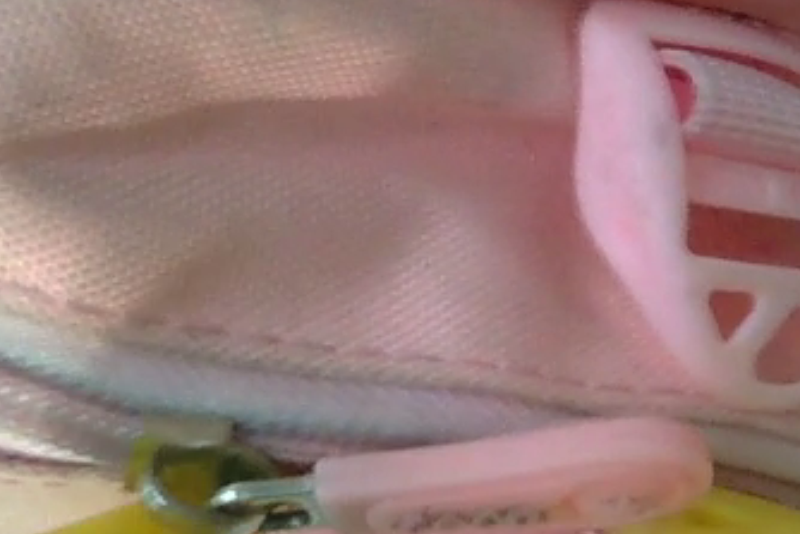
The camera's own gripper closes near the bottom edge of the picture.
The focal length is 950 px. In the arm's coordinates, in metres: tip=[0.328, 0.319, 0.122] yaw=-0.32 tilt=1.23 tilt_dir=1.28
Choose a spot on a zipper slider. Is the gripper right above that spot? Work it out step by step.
Zipper slider: pixel (590, 472)
Where the gripper would land: (432, 519)
Gap right in the picture ≈ 0.013 m
Gap up in the picture ≈ -0.008 m (measured in the arm's xy plane; from this camera angle, the point appears above the landing spot)
Picture right, in the arm's axes = (cos(yaw), sin(yaw)) = (cos(-0.32), sin(-0.32)) = (0.949, -0.315)
Picture up, in the arm's axes = (-sin(yaw), cos(yaw)) = (0.315, 0.949)
Move = gap right × picture right + gap up × picture up = 0.013 × (0.949, -0.315) + (-0.008) × (0.315, 0.949) = (0.010, -0.012) m
Target = tip + move = (0.328, 0.319) + (0.010, -0.012) = (0.338, 0.307) m
Length of the move = √(0.010² + (-0.012)²) = 0.016 m
Lined up (within 0.02 m)? 0.016 < 0.02, so yes
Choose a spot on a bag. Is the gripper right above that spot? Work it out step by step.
Bag: pixel (329, 22)
Where the gripper would land: (432, 519)
Gap right in the picture ≈ -0.005 m
Gap up in the picture ≈ 0.024 m
Picture right, in the arm's axes = (cos(yaw), sin(yaw)) = (cos(-0.32), sin(-0.32)) = (0.949, -0.315)
Picture up, in the arm's axes = (-sin(yaw), cos(yaw)) = (0.315, 0.949)
Move = gap right × picture right + gap up × picture up = -0.005 × (0.949, -0.315) + 0.024 × (0.315, 0.949) = (0.003, 0.024) m
Target = tip + move = (0.328, 0.319) + (0.003, 0.024) = (0.331, 0.343) m
Length of the move = √(0.003² + 0.024²) = 0.024 m
Lined up (within 0.02 m)? 0.024 ≥ 0.02, so no
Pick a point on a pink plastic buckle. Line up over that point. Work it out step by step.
Pink plastic buckle: pixel (738, 197)
Where the gripper would land: (432, 519)
Gap right in the picture ≈ 0.030 m
Gap up in the picture ≈ 0.017 m
Picture right, in the arm's axes = (cos(yaw), sin(yaw)) = (cos(-0.32), sin(-0.32)) = (0.949, -0.315)
Picture up, in the arm's axes = (-sin(yaw), cos(yaw)) = (0.315, 0.949)
Move = gap right × picture right + gap up × picture up = 0.030 × (0.949, -0.315) + 0.017 × (0.315, 0.949) = (0.034, 0.007) m
Target = tip + move = (0.328, 0.319) + (0.034, 0.007) = (0.362, 0.326) m
Length of the move = √(0.034² + 0.007²) = 0.035 m
Lined up to begin with (within 0.02 m)? 0.035 ≥ 0.02, so no
